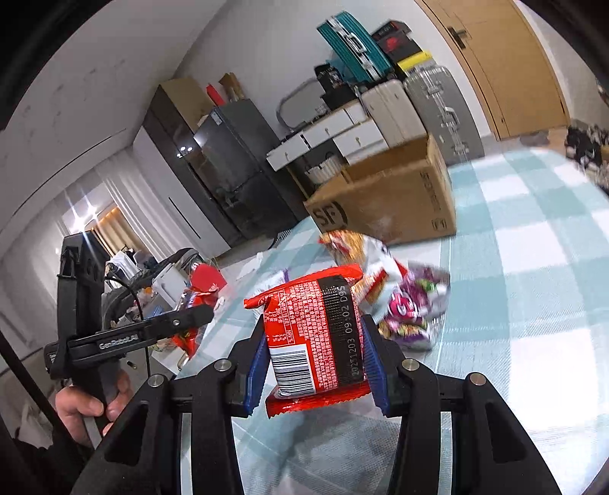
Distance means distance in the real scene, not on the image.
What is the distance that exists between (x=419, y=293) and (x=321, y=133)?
2.046m

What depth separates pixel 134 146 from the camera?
2.904 meters

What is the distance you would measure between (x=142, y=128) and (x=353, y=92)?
345.0 cm

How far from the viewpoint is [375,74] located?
136.6 cm

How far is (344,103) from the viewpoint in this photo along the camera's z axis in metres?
1.644

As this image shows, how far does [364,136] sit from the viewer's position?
1.741 m

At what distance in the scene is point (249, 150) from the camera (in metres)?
2.248

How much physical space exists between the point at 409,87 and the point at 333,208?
5.618 ft

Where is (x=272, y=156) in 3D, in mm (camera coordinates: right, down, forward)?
(-416, -1095, 2198)

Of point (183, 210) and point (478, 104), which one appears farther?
point (183, 210)

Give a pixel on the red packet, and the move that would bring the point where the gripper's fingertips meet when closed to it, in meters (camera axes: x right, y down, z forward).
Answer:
[316,335], offset (0.000, -0.004, -0.028)

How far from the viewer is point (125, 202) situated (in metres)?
2.995

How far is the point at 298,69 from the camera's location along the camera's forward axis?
185.8 centimetres

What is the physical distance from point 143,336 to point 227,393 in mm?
175

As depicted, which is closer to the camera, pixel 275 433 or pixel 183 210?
pixel 275 433

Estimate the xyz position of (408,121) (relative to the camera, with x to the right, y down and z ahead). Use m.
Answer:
(0.752, -1.118, 1.484)

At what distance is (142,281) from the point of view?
1681mm

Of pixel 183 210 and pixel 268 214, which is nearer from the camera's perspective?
pixel 268 214
